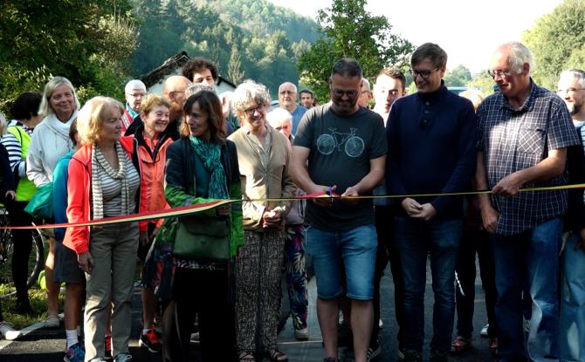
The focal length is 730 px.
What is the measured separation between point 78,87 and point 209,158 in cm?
1941

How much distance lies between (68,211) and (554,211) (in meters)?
3.38

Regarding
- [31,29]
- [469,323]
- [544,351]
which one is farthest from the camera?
[31,29]

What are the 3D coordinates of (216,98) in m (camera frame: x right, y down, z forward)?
(-0.52, -0.56, 4.97)

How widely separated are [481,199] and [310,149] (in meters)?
1.29

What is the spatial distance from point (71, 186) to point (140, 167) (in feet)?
1.94

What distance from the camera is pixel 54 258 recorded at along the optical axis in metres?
5.91

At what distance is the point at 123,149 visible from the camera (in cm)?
546

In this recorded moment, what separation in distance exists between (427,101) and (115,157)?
2.33m

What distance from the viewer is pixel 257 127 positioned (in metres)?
5.83

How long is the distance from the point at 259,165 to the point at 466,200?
69.6 inches

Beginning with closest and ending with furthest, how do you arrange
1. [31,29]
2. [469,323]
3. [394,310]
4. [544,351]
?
[544,351]
[469,323]
[394,310]
[31,29]

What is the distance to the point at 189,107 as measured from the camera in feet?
16.1

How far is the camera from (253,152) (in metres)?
5.80

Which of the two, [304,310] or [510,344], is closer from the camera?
[510,344]

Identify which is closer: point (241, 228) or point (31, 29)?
point (241, 228)

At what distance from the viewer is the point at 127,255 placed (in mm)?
5402

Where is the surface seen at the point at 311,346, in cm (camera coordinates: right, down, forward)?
(16, 142, 627)

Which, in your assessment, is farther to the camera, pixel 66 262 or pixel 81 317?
pixel 81 317

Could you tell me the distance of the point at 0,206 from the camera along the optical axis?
303 inches

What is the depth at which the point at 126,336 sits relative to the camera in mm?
5508

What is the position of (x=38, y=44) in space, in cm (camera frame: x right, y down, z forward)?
(-546, -293, 1575)

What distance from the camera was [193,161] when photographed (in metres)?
4.86
